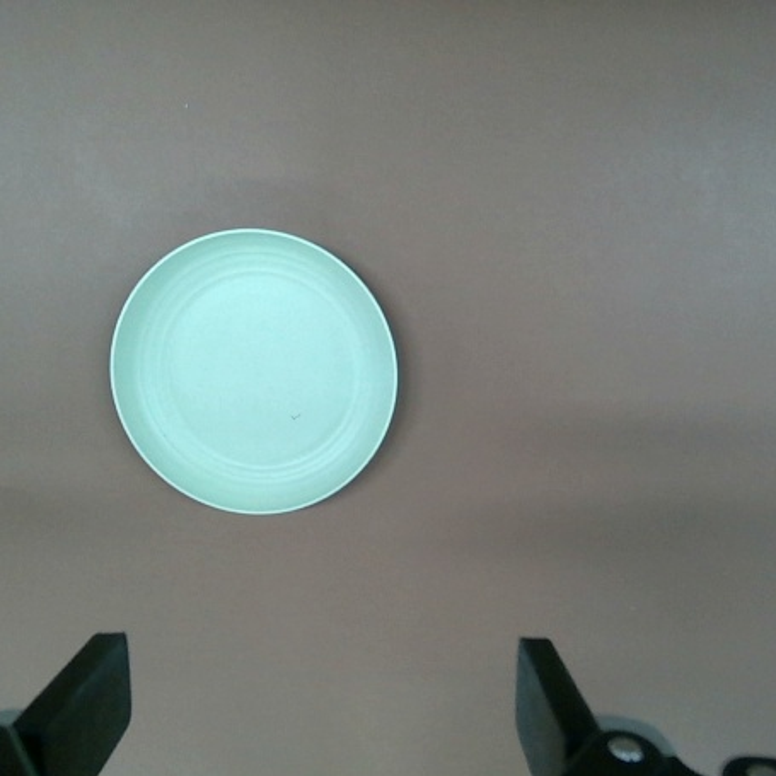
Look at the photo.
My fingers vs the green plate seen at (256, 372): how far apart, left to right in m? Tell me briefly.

Just about 0.080 m left.

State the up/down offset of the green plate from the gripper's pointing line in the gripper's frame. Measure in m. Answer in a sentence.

Nudge it 0.048 m up.

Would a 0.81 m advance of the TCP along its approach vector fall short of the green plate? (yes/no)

No.

